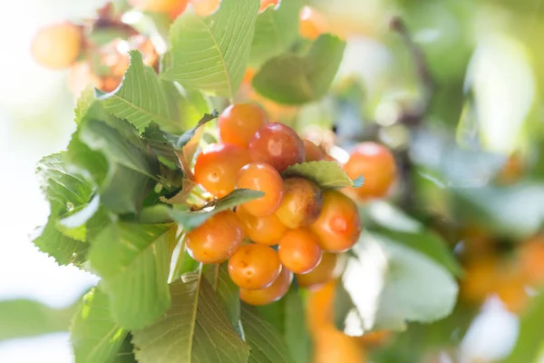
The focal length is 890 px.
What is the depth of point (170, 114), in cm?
33.2
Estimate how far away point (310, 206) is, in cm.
29.9
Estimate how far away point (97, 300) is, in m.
0.294
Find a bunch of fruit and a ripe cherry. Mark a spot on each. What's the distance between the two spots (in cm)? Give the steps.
Bunch of fruit: at (282, 207), depth ≈ 30.1 cm
Ripe cherry: at (337, 222), depth ≈ 30.6 cm
Gap in the image plane ≈ 2.0 cm
Depth gap = 30.6 − 30.1 = 0.5 cm
Distance = √(gap in the image plane² + depth gap²) = √(2.0² + 0.5²) = 2.1 cm
